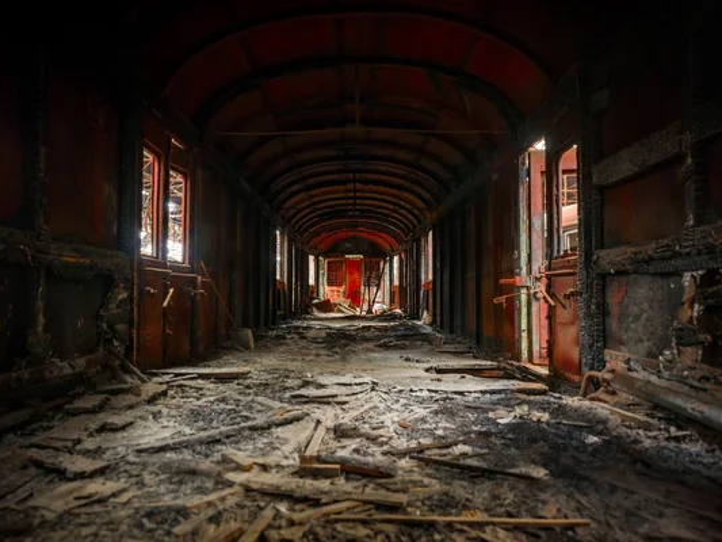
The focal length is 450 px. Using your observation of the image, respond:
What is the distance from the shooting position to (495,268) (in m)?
9.41

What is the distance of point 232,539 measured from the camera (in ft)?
7.89

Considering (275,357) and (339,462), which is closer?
(339,462)

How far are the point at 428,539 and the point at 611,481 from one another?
152cm

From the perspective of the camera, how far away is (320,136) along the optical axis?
447 inches

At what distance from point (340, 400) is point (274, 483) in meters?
2.39

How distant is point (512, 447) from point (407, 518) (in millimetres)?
1581

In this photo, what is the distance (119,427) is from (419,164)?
34.8 ft

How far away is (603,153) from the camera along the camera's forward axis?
556 centimetres

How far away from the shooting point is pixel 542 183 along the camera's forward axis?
7.75 metres

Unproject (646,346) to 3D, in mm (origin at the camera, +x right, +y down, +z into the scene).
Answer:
(2985, 787, 4731)

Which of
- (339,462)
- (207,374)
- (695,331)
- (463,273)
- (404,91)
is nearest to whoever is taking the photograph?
(339,462)

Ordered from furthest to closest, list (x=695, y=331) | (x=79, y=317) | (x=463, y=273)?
(x=463, y=273)
(x=79, y=317)
(x=695, y=331)

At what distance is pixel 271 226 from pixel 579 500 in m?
14.0

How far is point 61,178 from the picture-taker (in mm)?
4857

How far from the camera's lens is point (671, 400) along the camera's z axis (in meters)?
4.19

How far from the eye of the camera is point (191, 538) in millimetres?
2387

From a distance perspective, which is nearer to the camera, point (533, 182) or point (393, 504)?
point (393, 504)

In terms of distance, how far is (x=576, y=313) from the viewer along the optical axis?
605 cm

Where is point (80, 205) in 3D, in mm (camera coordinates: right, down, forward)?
(-3328, -779, 5209)

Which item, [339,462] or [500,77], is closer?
[339,462]

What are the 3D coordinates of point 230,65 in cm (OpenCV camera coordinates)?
(-214, -338, 728)

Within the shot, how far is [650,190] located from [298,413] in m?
4.38
